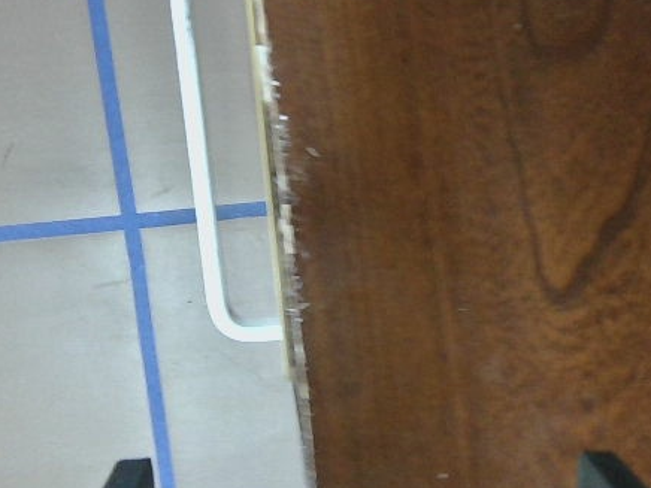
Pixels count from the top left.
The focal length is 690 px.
Q: Which is nearer to us in this shot, the point at (x=590, y=396) or the point at (x=330, y=102)?
A: point at (x=330, y=102)
Q: distance camera the point at (x=506, y=9)
Give it in m. Digits only.
A: 0.239
Q: What's the camera depth reading for the point at (x=627, y=293)? Give it in m. Digits only.
A: 0.267
Q: Give me the direct distance from the point at (x=627, y=293) to the point at (x=330, y=102). Give it in m. Digits only.
A: 0.135
Q: Is the point at (x=208, y=32) at a shallower depth than the point at (x=439, y=39)? Yes or no?
A: No
Q: If I'm looking through this camera, how far away is the point at (x=26, y=67)? Give it in m. Digits only.
A: 0.423
Q: Estimate how far the point at (x=439, y=39) lies from the point at (x=208, y=32) in the physical scene. Give it in m. Digits only.
A: 0.231
